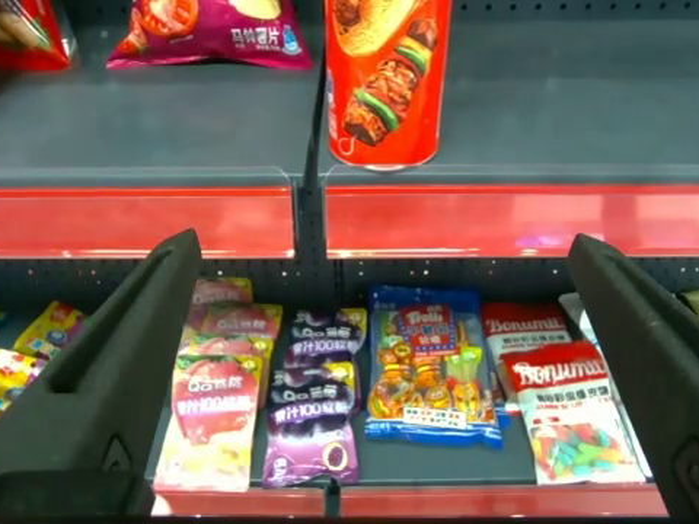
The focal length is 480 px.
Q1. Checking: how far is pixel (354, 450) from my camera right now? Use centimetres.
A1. 55.3 cm

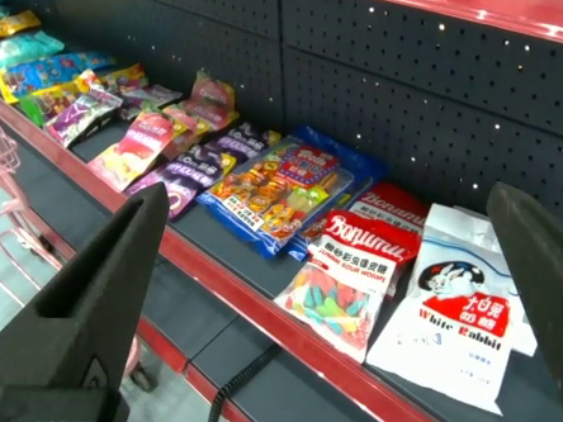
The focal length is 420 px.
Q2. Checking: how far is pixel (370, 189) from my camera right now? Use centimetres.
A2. 64.8 cm

